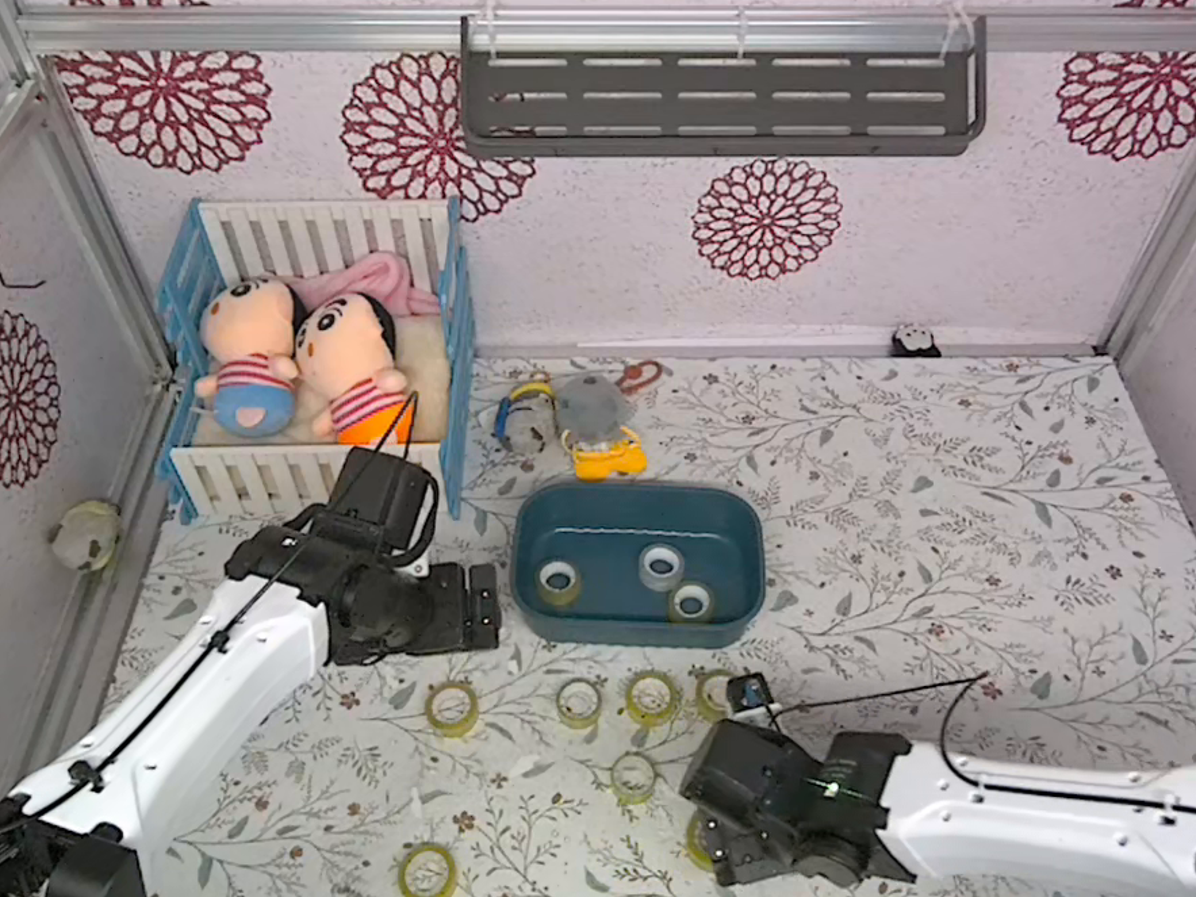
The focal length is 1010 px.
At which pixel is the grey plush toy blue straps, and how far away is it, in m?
(526, 417), 1.112 m
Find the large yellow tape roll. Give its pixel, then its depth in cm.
(452, 709), 94.7 cm
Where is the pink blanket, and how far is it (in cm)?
(387, 276), 112.6 cm
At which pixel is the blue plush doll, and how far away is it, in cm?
(250, 326), 107.4 cm
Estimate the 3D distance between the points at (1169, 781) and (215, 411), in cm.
90.8
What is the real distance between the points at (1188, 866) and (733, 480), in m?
0.688
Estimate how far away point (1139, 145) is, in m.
1.088
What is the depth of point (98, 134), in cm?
105.0
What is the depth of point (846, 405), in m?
1.200
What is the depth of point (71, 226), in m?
1.091
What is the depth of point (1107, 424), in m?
1.177
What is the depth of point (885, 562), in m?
1.057
